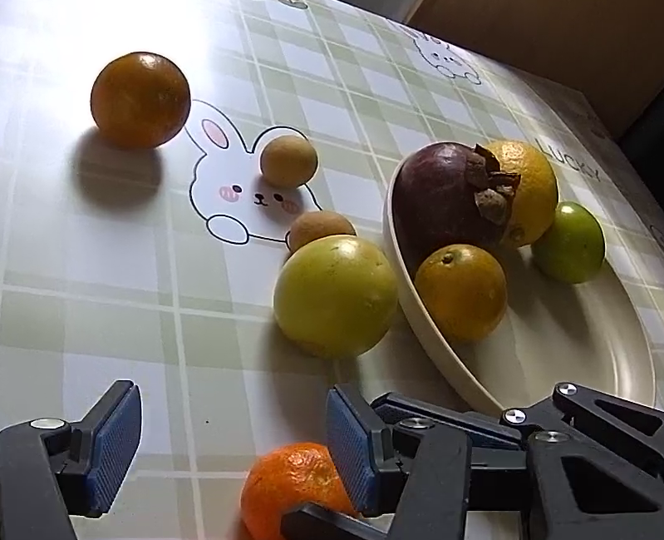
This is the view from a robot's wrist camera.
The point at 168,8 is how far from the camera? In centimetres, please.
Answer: approx. 35.2 cm
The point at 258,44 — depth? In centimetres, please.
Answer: approx. 37.6 cm
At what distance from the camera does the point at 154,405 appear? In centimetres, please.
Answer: approx. 19.6 cm
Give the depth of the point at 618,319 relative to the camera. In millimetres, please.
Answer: approx. 358 mm
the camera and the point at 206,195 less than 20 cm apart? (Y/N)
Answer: N
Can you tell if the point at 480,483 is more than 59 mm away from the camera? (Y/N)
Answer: Y
